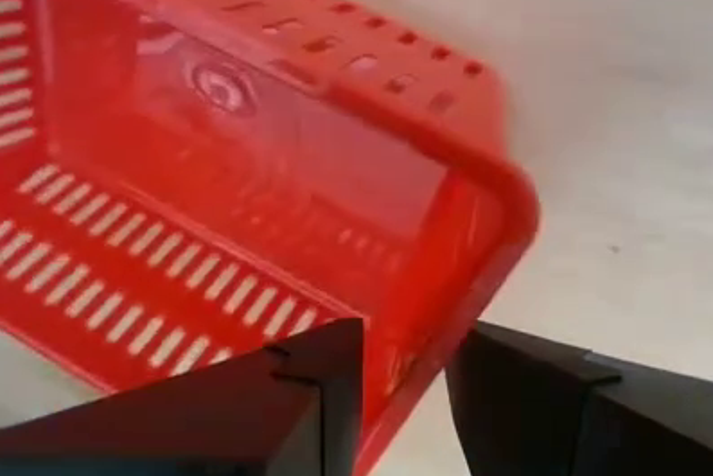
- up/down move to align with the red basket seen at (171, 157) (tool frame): Up: 1.7 cm
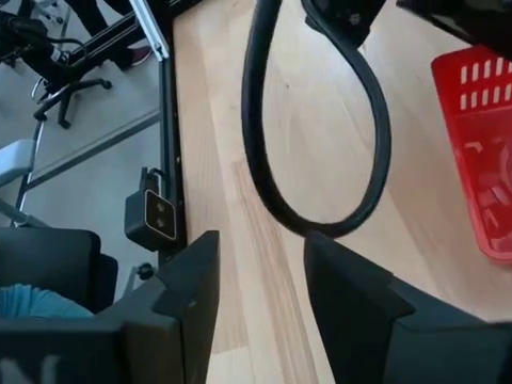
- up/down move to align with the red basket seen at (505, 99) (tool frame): Up: 3.2 cm
